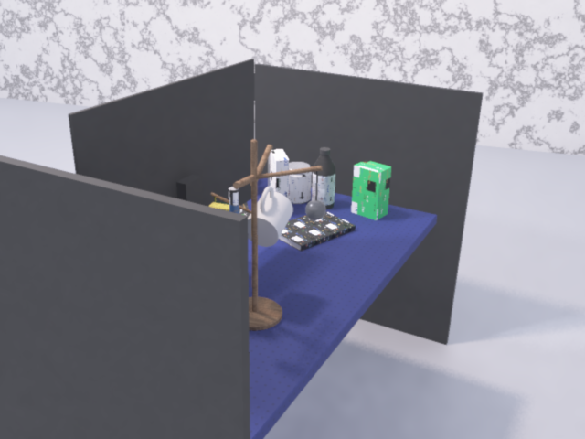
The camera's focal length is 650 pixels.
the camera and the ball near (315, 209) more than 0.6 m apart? yep
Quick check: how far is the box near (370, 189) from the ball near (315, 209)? 0.64 m
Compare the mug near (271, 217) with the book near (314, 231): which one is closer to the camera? the mug
